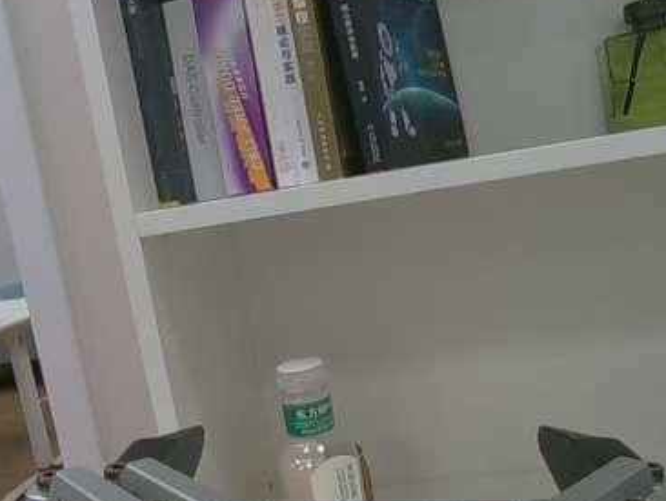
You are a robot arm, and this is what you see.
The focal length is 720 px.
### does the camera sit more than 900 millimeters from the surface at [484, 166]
no

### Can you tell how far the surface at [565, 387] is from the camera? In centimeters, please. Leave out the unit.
75.8

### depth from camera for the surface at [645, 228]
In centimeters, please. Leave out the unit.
72.6

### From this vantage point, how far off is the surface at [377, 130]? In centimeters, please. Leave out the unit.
56.2

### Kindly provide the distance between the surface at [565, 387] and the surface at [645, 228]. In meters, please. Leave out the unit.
0.184

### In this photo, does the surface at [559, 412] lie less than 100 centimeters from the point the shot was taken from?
yes

